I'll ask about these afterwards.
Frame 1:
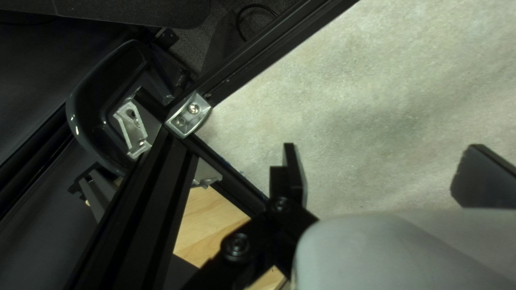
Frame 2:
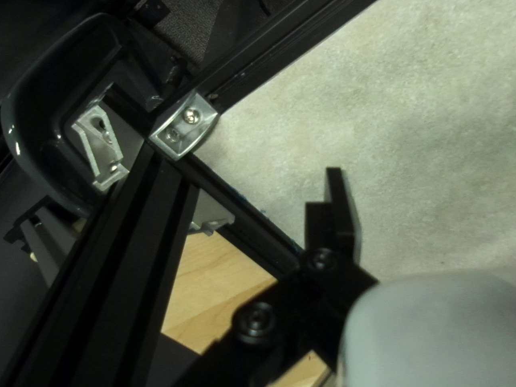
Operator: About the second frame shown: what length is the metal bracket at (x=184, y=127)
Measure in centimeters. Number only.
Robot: 3.5
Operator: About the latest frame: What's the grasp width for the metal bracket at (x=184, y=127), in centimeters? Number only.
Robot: 2.0
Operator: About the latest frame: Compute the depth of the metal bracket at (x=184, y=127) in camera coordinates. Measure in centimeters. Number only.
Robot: 22.7
